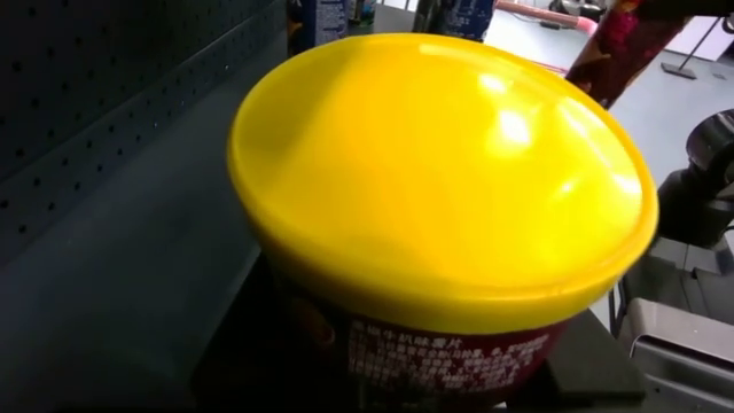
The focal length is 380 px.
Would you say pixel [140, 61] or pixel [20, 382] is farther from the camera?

pixel [140, 61]

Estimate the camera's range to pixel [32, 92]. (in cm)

24.3 centimetres

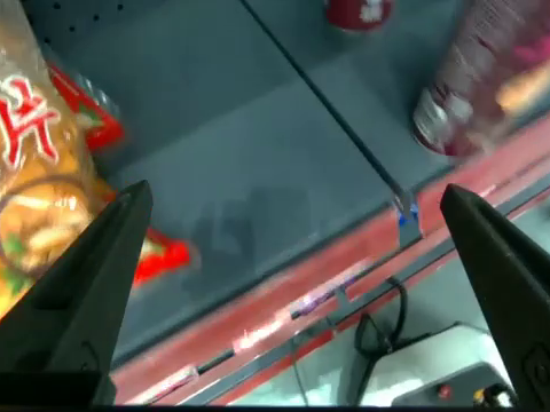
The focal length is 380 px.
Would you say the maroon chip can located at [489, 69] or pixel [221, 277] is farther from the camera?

pixel [221, 277]

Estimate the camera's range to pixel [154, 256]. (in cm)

26.0 centimetres

